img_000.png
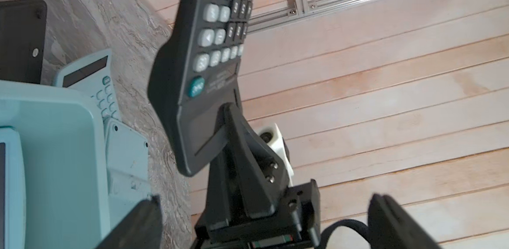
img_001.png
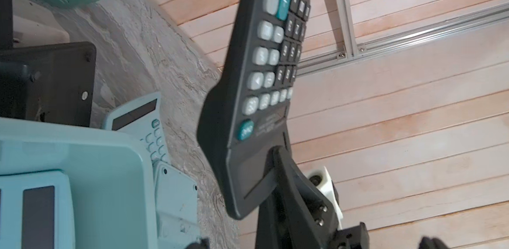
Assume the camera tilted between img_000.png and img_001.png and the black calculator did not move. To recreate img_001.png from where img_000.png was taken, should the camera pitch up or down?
Up.

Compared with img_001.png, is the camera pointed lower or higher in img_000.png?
Lower.

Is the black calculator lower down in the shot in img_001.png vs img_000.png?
Yes.

